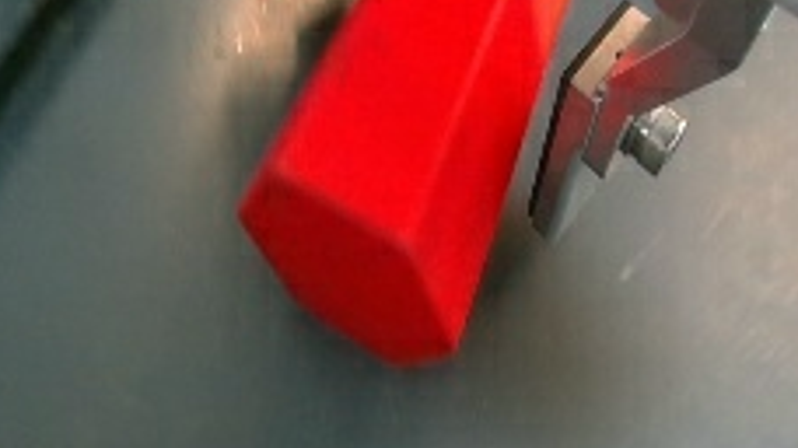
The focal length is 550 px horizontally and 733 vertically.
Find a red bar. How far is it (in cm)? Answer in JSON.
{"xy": [379, 197], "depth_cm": 9.4}
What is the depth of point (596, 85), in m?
0.106
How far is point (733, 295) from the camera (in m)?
0.140
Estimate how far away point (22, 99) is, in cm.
15.3
